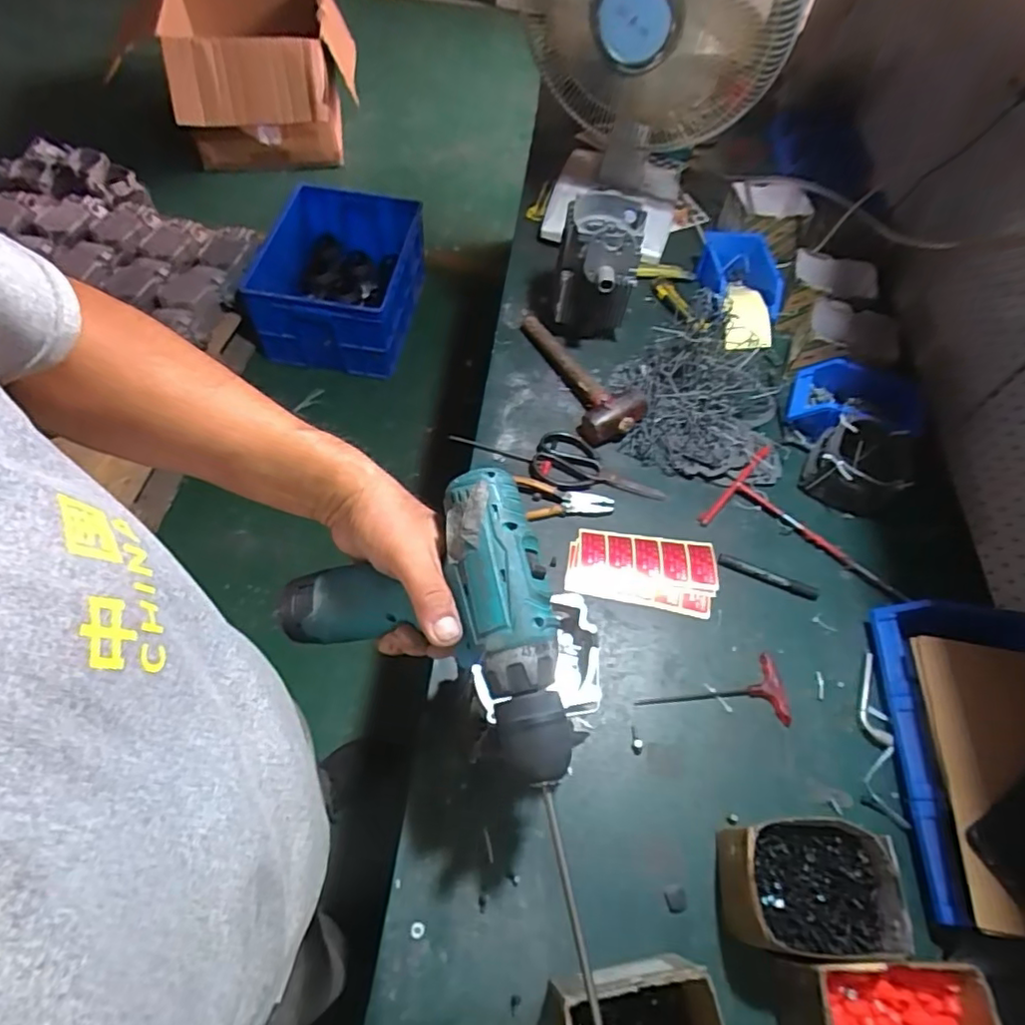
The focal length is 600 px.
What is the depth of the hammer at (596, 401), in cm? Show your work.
Edge pixels: (519, 321), (644, 414)
True size across the line of sight ≈ 25.5 cm
Apparent size = √((644 − 519)² + (414 − 321)²) = 156 px
Depth = focal length × true size / apparent size = 600 × 25.5 / 156 = 98.1 cm
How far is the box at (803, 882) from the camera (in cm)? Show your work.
Edge pixels: (717, 892), (903, 892)
True size across the line of sight ≈ 18.7 cm
Apparent size = 903 − 717 = 186 px
Depth = focal length × true size / apparent size = 600 × 18.7 / 186 = 60.3 cm
